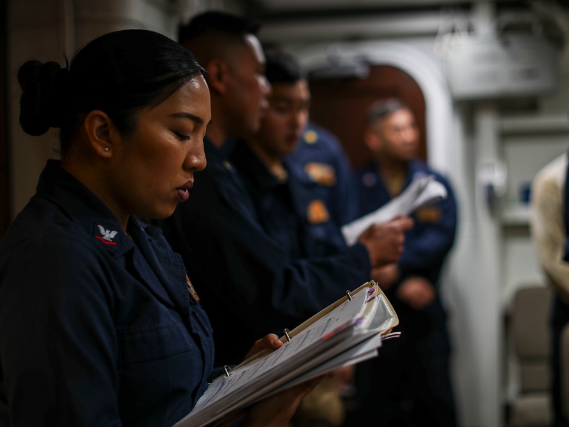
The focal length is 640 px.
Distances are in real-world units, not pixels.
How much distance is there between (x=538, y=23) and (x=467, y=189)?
113 centimetres

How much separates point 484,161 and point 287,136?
2028 millimetres

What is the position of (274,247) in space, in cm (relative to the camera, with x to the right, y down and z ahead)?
(-2, 8, 142)

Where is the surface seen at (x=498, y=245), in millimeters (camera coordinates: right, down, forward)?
(1357, 203, 4083)

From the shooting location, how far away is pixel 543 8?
13.0 ft

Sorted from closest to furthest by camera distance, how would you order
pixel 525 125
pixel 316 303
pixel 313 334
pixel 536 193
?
1. pixel 313 334
2. pixel 316 303
3. pixel 536 193
4. pixel 525 125

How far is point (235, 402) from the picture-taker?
83 centimetres

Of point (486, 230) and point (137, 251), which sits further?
point (486, 230)

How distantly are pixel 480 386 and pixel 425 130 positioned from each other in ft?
5.59

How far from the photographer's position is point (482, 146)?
13.4 feet

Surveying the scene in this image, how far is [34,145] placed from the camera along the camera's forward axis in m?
1.02

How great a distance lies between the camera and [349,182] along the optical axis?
3556mm

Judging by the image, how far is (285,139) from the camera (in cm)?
250

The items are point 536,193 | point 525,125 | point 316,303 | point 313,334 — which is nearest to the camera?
point 313,334

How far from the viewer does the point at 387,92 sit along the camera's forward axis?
4372 millimetres

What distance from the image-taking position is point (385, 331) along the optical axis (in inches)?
32.5

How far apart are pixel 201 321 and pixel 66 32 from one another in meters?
0.53

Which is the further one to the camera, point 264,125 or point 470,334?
point 470,334

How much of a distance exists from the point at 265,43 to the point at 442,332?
2.24 metres

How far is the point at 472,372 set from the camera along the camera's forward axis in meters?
4.15

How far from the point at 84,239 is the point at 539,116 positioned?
3865 mm

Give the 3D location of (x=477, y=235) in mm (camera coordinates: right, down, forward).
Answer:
(1238, 140, 4132)
